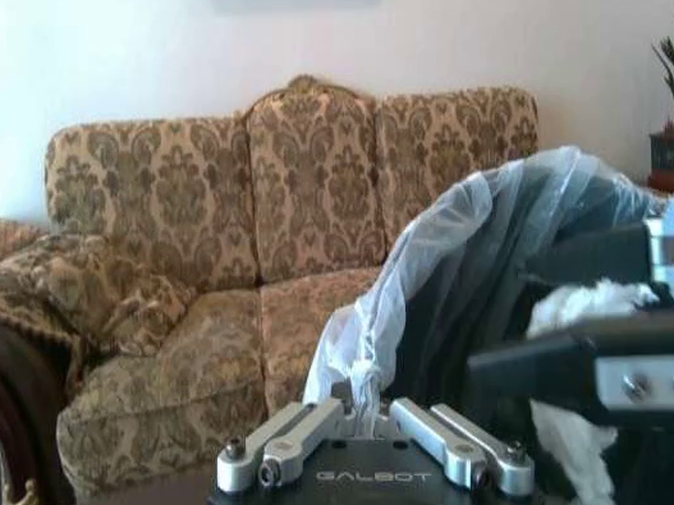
What's the z-distance of the surface at (338, 232) from the camera? Round it.
172 cm
how much further back is the surface at (413, 9) compared to the surface at (258, 228)
Round it.
30 cm
Would the surface at (8, 118) be more than 130 cm from the camera in this shot?
yes
Find the distance between the surface at (413, 9) and the surface at (168, 252). Round it.
139 cm
What's the range from the camera to the surface at (168, 252)? Round it.
158 cm
how far between the surface at (258, 228) and the surface at (444, 125)
Round it.
84 cm
